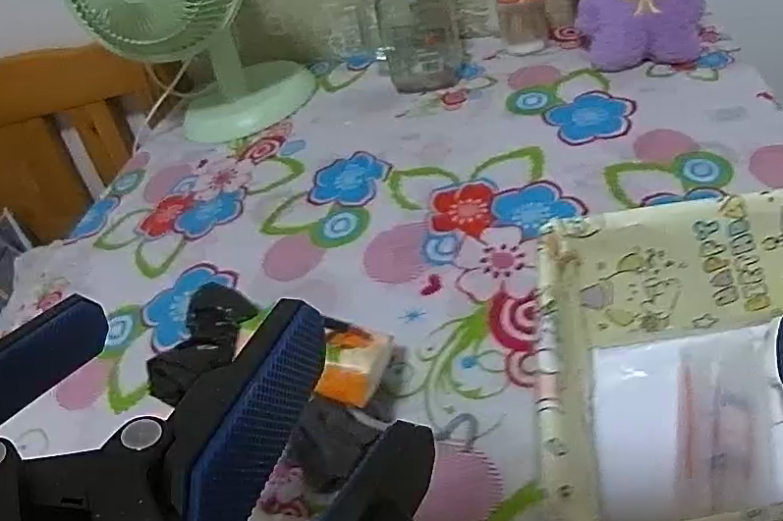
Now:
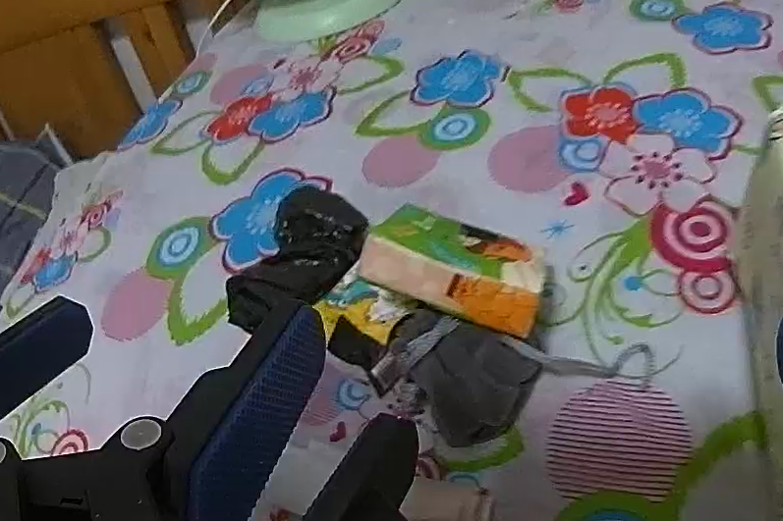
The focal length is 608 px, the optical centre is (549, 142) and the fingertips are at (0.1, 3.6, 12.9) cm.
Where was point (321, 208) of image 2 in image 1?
[223, 301]
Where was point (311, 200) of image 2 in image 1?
[216, 294]
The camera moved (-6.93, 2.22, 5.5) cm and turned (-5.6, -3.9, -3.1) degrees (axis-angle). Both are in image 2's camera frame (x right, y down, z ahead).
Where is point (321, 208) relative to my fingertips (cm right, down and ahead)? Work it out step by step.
Match in image 1: (223, 301)
Lens distortion: too large to triangulate
Estimated depth ≈ 30.3 cm
Right of the camera ≈ -12.0 cm
Down from the camera ≈ 3.5 cm
Offset = (right, down, depth) − fingertips = (-12.0, 3.5, 30.3) − (0.1, 3.6, 12.9) = (-12.1, -0.1, 17.4) cm
Would closing now pinch that exact spot? no
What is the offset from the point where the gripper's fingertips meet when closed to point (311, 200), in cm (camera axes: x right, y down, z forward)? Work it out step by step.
Match in image 1: (216, 294)
Lens distortion: too large to triangulate
Estimated depth ≈ 30.9 cm
Right of the camera ≈ -12.8 cm
Down from the camera ≈ 3.1 cm
Offset = (right, down, depth) − fingertips = (-12.8, 3.1, 30.9) − (0.1, 3.6, 12.9) = (-12.9, -0.5, 18.0) cm
Would closing now pinch that exact spot? no
